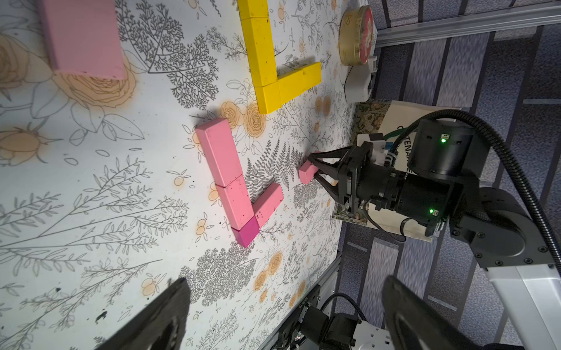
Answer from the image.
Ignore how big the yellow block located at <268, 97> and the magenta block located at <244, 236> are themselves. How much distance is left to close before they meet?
12cm
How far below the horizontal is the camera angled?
34 deg
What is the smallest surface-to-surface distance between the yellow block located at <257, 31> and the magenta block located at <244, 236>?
15cm
